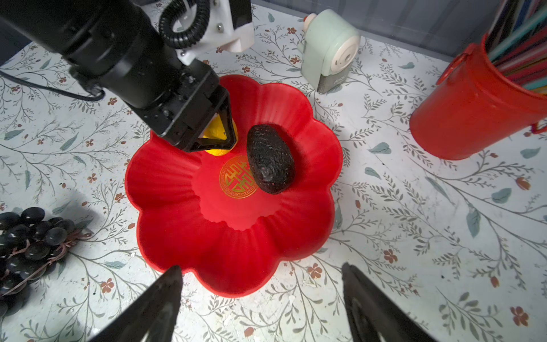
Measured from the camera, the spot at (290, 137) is 10.7 inches away.
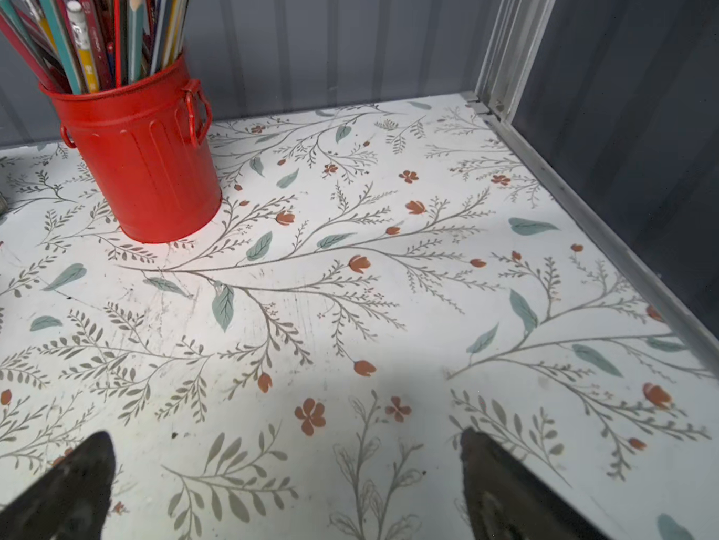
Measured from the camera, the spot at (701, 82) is 11.0 inches away.
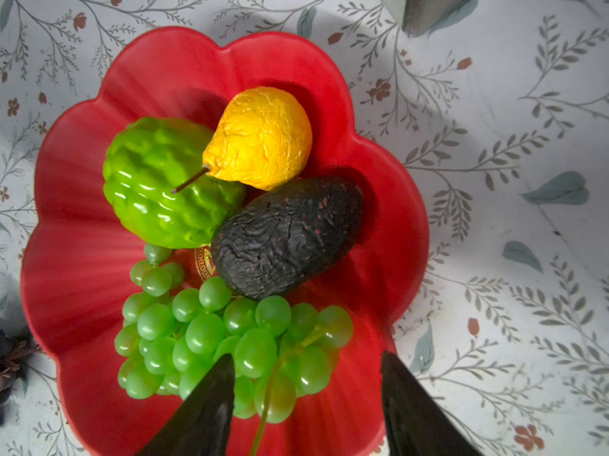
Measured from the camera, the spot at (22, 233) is 9.9 inches away.
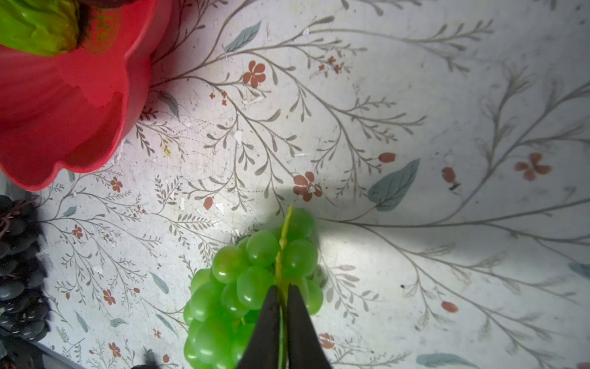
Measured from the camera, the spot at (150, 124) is 6.6 inches away.
